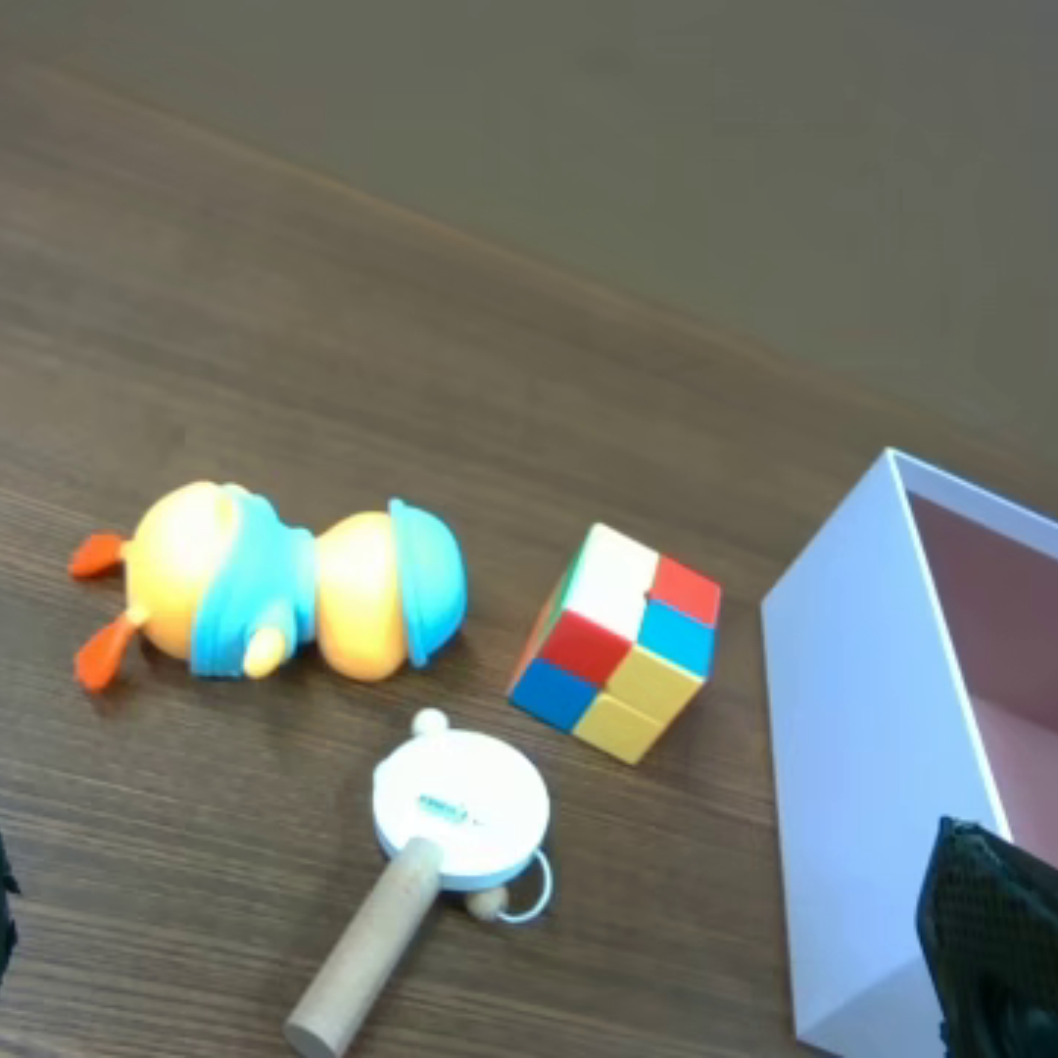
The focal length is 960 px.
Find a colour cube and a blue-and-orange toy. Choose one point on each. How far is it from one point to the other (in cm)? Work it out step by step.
Colour cube: pixel (621, 645), depth ≈ 29.5 cm
Blue-and-orange toy: pixel (248, 589), depth ≈ 26.9 cm
Offset in the image plane ≈ 11.1 cm
Depth offset = 29.5 − 26.9 = 2.6 cm
Total distance = √(offset in the image plane² + depth offset²) = √(11.1² + 2.6²) = 11.4 cm
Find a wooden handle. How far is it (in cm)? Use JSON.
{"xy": [339, 997], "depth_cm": 22.2}
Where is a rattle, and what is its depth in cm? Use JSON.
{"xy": [462, 806], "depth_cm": 27.0}
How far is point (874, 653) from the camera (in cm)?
30.9
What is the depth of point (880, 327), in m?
0.626
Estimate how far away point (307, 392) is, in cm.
41.5
